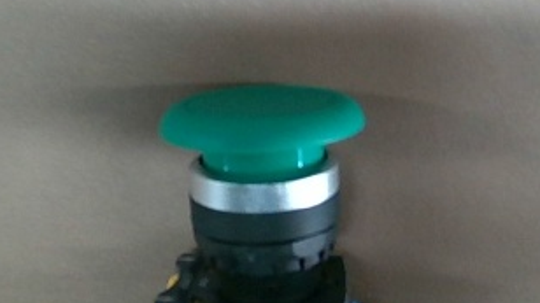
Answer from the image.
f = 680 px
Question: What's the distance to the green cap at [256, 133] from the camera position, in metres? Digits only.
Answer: 0.126

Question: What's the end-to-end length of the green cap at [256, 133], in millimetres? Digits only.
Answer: 38

